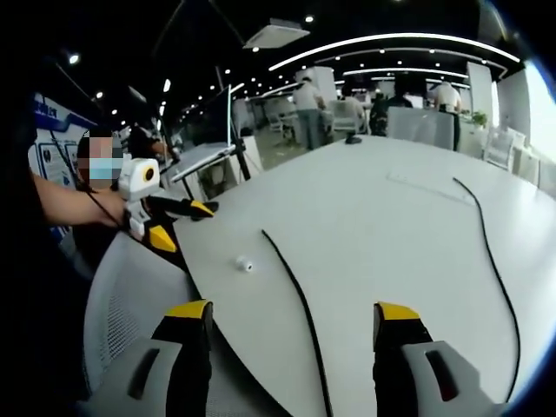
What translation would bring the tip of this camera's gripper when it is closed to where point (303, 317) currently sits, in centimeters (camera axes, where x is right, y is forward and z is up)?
(1.9, 9.6, -7.7)

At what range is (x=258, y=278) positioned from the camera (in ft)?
0.975

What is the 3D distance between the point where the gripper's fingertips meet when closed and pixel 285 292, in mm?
149

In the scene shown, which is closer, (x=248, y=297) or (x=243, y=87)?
(x=248, y=297)

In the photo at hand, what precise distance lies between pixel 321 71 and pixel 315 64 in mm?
367

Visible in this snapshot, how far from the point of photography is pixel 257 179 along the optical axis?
695mm

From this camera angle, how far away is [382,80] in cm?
329.1

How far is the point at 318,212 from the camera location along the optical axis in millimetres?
425

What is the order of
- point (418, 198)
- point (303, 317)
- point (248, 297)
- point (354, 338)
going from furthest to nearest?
point (418, 198)
point (248, 297)
point (303, 317)
point (354, 338)

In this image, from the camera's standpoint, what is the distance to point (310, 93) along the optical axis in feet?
9.336

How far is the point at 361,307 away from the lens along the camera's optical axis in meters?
0.213

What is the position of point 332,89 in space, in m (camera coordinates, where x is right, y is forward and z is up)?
(1.336, 4.339, 3.662)

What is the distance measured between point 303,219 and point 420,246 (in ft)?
0.839

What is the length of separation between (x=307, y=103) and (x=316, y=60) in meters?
2.582

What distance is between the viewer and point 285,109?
16.037ft

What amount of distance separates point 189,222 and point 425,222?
0.633 metres

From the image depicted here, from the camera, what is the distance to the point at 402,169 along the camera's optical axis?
536 mm

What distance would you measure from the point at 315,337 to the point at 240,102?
5838mm

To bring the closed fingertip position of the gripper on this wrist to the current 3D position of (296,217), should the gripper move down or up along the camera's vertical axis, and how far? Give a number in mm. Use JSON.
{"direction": "up", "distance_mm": 57}

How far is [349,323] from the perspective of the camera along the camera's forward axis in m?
0.198

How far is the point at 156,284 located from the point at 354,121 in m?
3.076

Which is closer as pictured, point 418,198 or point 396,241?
point 396,241

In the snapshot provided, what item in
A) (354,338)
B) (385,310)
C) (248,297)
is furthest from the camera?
(248,297)

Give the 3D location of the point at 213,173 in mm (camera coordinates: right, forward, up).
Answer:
(-938, 2185, 540)

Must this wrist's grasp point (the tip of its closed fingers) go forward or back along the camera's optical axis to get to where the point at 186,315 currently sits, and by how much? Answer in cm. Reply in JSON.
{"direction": "back", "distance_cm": 4.9}

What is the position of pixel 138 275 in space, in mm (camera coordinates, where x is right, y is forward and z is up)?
(-252, 225, -103)

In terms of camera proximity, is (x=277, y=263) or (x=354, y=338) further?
(x=277, y=263)
